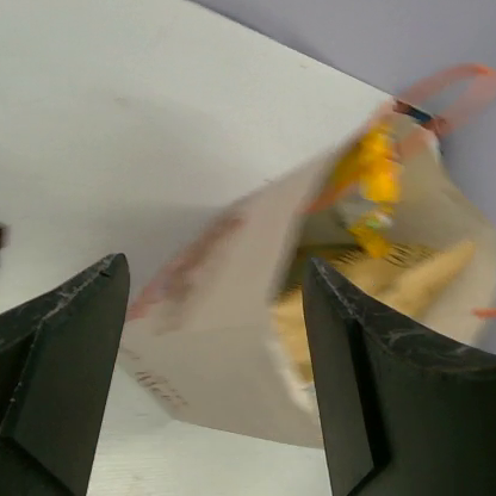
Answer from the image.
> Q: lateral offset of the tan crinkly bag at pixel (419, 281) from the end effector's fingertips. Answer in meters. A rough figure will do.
Right: 0.14 m
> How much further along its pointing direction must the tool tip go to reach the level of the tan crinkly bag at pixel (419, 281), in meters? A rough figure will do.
0.10 m
